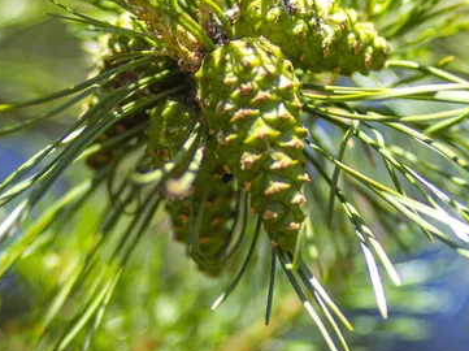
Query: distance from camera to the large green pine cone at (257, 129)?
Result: 22.0 cm
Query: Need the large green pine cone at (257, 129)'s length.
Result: 4.2 cm
